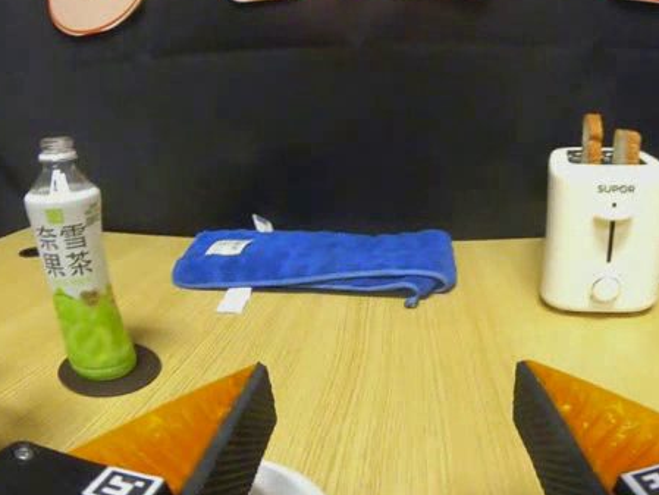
Operator: Guess how far point column 279, row 494 is from the lens. Answer in cm. Return JSON.
Robot: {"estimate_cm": 16.3}
Operator: dist the bottle seen at column 81, row 271 to point column 209, row 103? Answer in cm. Return JSON.
Robot: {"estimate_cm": 41.0}
Operator: depth from camera for the bottle seen at column 81, row 271
Answer in cm. Return JSON.
Robot: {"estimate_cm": 30.5}
Operator: depth from camera for point column 209, row 103
Answer in cm. Return JSON.
Robot: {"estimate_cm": 62.9}
Operator: Is point column 640, row 381 in front of point column 401, row 276, as seen from the camera? Return JSON.
Robot: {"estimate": true}
